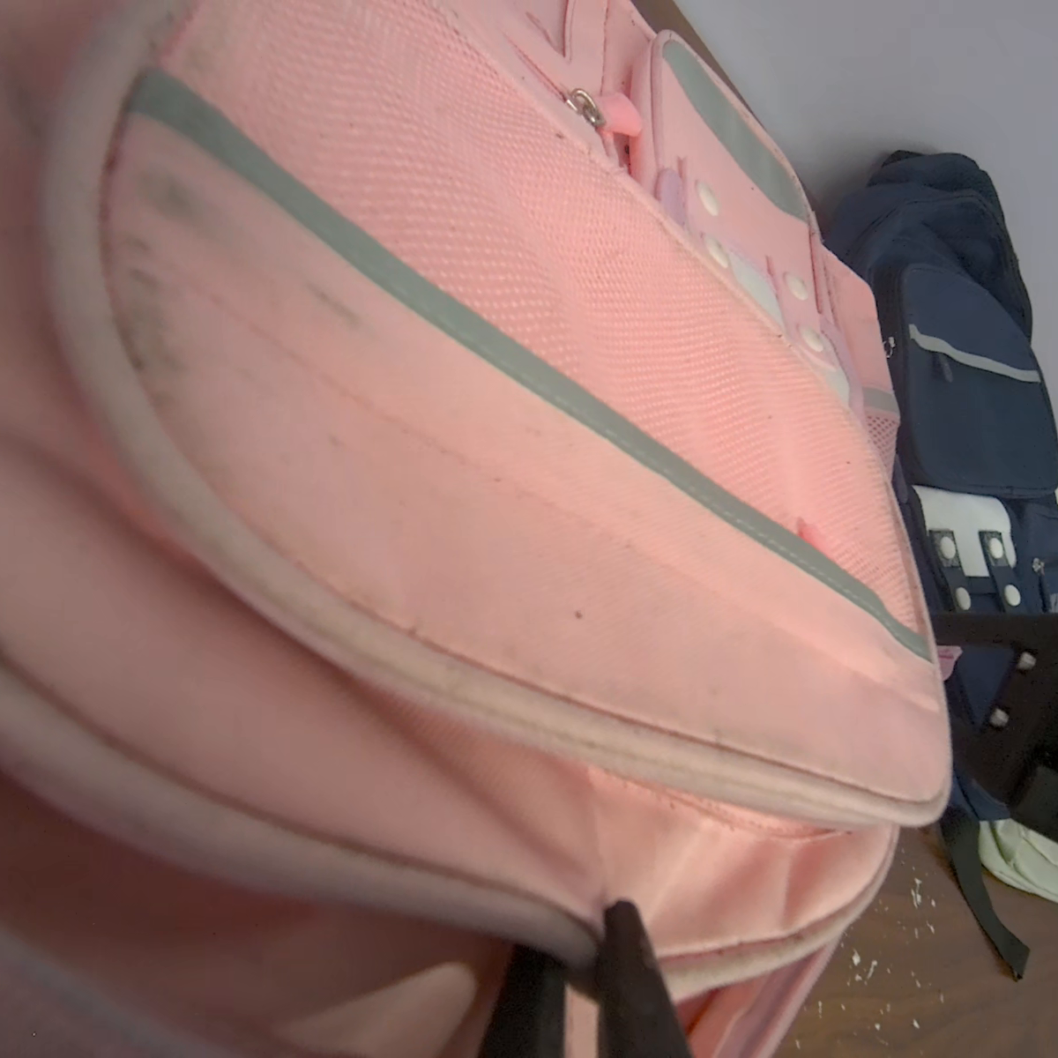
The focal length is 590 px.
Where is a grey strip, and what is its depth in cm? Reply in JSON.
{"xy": [163, 97], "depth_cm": 7.9}
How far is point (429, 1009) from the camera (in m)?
0.084
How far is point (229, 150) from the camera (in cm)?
8.2
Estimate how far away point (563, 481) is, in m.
0.103
